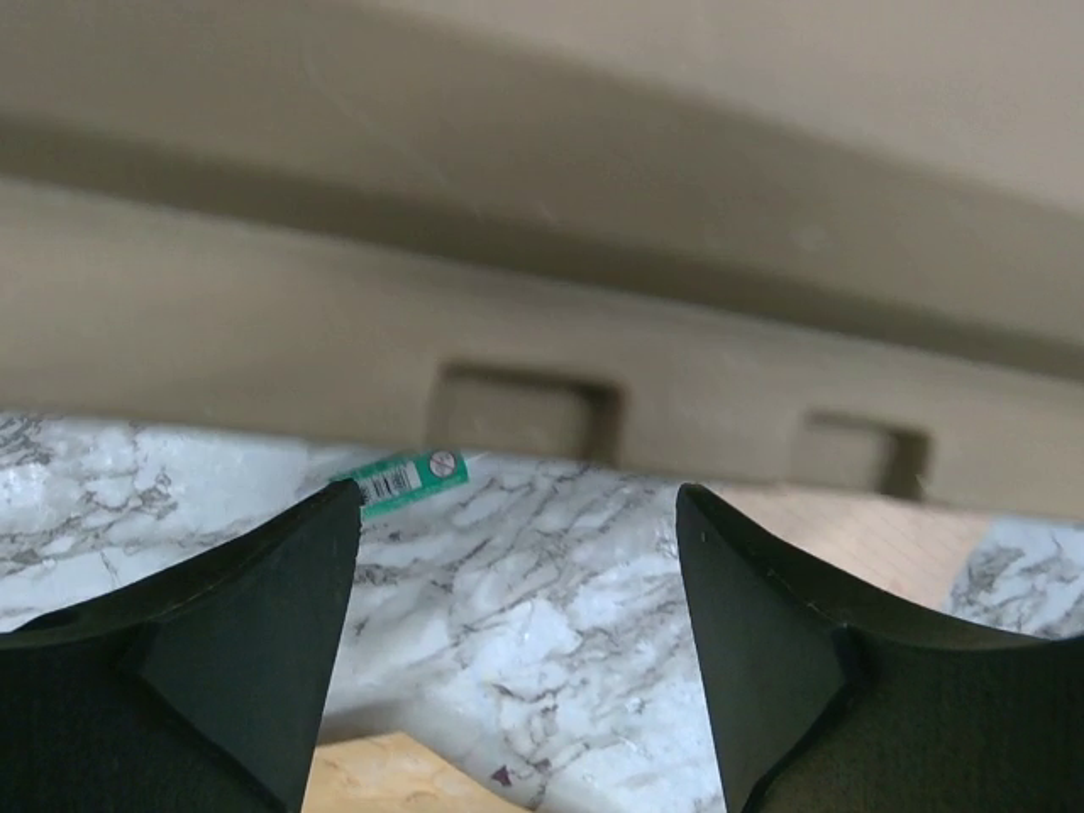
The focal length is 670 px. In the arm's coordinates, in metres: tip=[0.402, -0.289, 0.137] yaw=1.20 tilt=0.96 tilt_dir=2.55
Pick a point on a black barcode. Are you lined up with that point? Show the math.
Black barcode: pixel (390, 483)
Going straight down, the gripper lands at: (446, 479)
Offset right in the picture ≈ -0.019 m
Offset up in the picture ≈ -0.001 m
Picture right, in the arm's axes = (cos(yaw), sin(yaw)) = (cos(1.20), sin(1.20)) = (0.362, 0.932)
Picture up, in the arm's axes = (-sin(yaw), cos(yaw)) = (-0.932, 0.362)
Move = offset right × picture right + offset up × picture up = -0.019 × (0.362, 0.932) + (-0.001) × (-0.932, 0.362) = (-0.006, -0.018) m
Target = tip + move = (0.402, -0.289) + (-0.006, -0.018) = (0.396, -0.307) m
Length of the move = √((-0.006)² + (-0.018)²) = 0.019 m
Lined up (within 0.02 m)? 0.019 < 0.02, so yes
